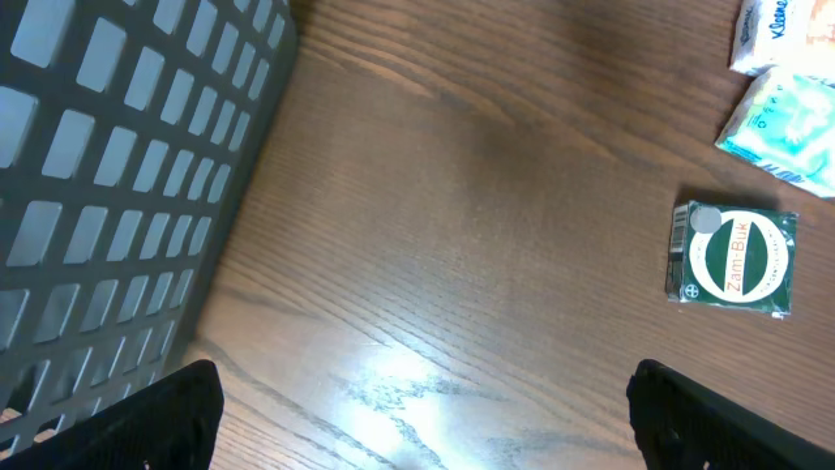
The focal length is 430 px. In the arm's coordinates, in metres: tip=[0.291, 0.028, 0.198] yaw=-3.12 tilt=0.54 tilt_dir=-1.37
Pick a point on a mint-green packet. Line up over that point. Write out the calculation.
Mint-green packet: pixel (778, 132)
Where the gripper would land: (449, 306)
Error right in the image ~ 0.198 m
Error up in the image ~ 0.111 m
Image right, in the arm's axes = (cos(yaw), sin(yaw)) = (cos(-3.12), sin(-3.12)) = (-1.000, -0.022)
Image up, in the arm's axes = (-sin(yaw), cos(yaw)) = (0.022, -1.000)
Move = error right * image right + error up * image up = 0.198 * (-1.000, -0.022) + 0.111 * (0.022, -1.000) = (-0.196, -0.115) m
Goal = tip + move = (0.291, 0.028) + (-0.196, -0.115) = (0.095, -0.087) m
Length of the move = sqrt((-0.196)**2 + (-0.115)**2) = 0.227 m
Lined up before moving (within 0.02 m)? 0.227 >= 0.02, so no
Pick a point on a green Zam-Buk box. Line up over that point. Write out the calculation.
Green Zam-Buk box: pixel (732, 242)
Where the gripper would land: (449, 306)
Error right in the image ~ 0.174 m
Error up in the image ~ 0.044 m
Image right, in the arm's axes = (cos(yaw), sin(yaw)) = (cos(-3.12), sin(-3.12)) = (-1.000, -0.022)
Image up, in the arm's axes = (-sin(yaw), cos(yaw)) = (0.022, -1.000)
Move = error right * image right + error up * image up = 0.174 * (-1.000, -0.022) + 0.044 * (0.022, -1.000) = (-0.173, -0.048) m
Goal = tip + move = (0.291, 0.028) + (-0.173, -0.048) = (0.118, -0.020) m
Length of the move = sqrt((-0.173)**2 + (-0.048)**2) = 0.180 m
Lined up before moving (within 0.02 m)? 0.180 >= 0.02, so no
